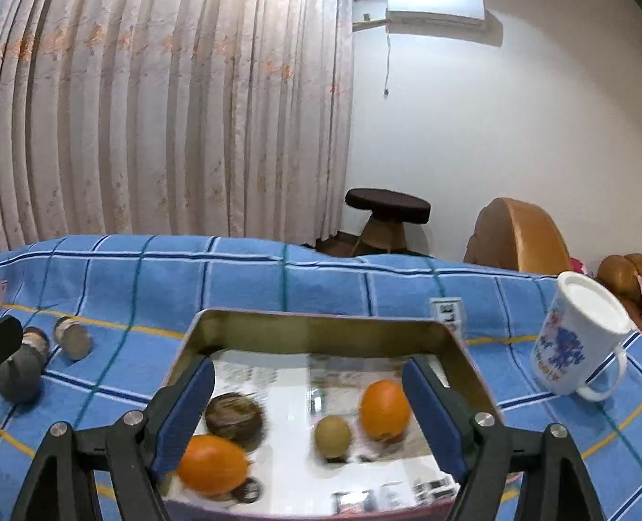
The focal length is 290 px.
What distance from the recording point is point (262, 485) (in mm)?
124

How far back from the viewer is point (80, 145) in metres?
0.652

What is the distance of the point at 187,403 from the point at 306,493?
0.334 feet

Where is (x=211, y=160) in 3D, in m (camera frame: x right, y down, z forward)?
(-0.486, -0.457, 1.174)

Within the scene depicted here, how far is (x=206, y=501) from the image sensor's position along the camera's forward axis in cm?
10.7

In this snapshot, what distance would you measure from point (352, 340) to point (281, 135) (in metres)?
1.634

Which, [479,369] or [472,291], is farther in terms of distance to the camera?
[472,291]

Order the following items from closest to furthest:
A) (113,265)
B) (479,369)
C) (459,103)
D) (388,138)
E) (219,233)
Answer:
(479,369), (113,265), (219,233), (459,103), (388,138)

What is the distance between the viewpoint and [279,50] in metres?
1.316

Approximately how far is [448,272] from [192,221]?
123.0 centimetres

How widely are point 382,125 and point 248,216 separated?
1443mm

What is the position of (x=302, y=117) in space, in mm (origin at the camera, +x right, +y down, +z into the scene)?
(-114, -970, 1767)

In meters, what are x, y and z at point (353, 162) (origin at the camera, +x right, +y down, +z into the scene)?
(0.283, -0.856, 2.399)

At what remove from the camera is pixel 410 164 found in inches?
87.24

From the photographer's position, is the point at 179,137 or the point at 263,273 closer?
the point at 263,273

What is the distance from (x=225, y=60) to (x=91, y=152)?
71.3cm

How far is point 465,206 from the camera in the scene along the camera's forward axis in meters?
2.121

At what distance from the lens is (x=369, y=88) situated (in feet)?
6.914

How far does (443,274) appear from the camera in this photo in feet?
0.916

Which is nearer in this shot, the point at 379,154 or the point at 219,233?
the point at 219,233

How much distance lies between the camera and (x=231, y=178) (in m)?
1.358

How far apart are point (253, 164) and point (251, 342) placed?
139.5cm

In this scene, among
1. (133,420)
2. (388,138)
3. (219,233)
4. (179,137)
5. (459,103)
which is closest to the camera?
(133,420)
